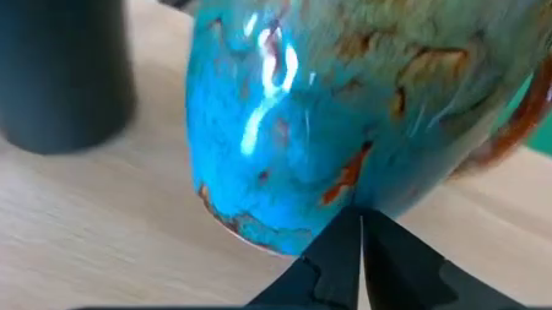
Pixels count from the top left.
Pixel x=99, y=298 is at a depth of 146 millimeters.
The straight-line distance between pixel x=221, y=239 and pixel x=99, y=298 is 46 millimeters.
From the viewpoint of this photo, pixel x=66, y=199 is 169 millimeters away.
Pixel x=215, y=15 lies at roughly 91 millimeters from the camera.
Pixel x=53, y=216 sits 164 millimeters from the camera.
The camera's distance to pixel x=471, y=204 comes out to 188 millimeters.
